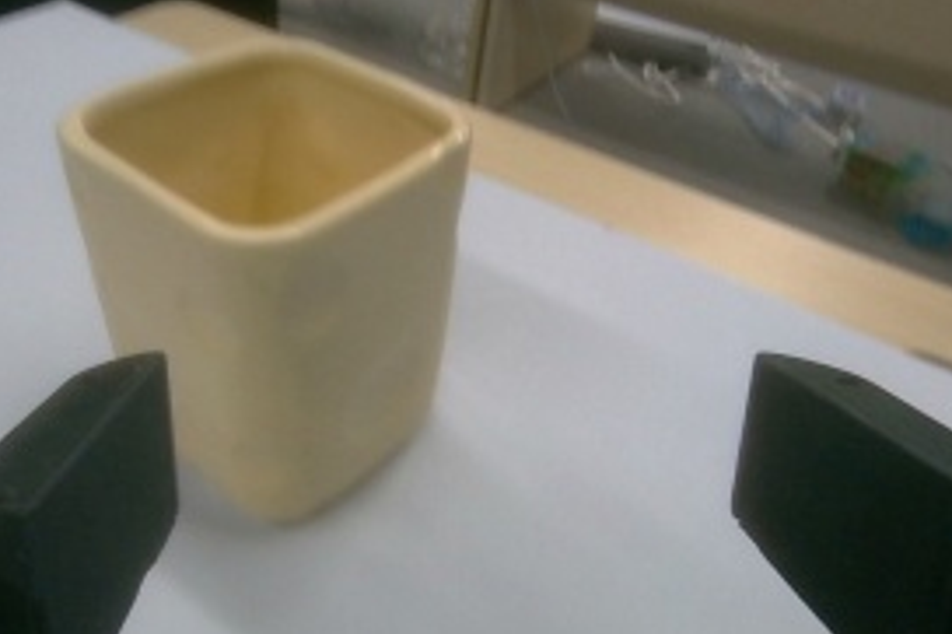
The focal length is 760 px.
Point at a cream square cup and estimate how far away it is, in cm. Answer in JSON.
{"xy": [267, 166], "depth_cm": 23.8}
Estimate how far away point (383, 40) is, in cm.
214.5
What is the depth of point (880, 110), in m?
1.742
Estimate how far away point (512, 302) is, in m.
0.312
